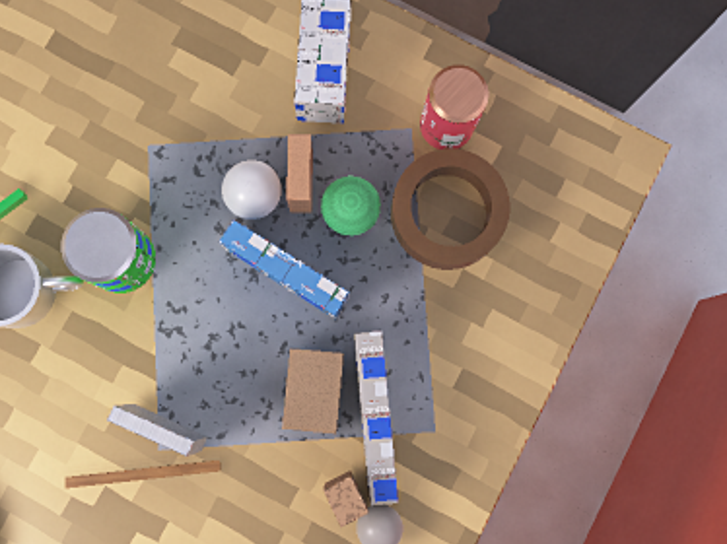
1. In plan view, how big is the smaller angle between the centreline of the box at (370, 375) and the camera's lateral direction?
85°.
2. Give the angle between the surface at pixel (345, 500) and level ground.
0°.
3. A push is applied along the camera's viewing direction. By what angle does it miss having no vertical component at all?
84°.
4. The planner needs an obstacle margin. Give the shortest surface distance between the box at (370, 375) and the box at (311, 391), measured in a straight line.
11 millimetres.
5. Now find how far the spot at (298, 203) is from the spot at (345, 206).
44 millimetres.
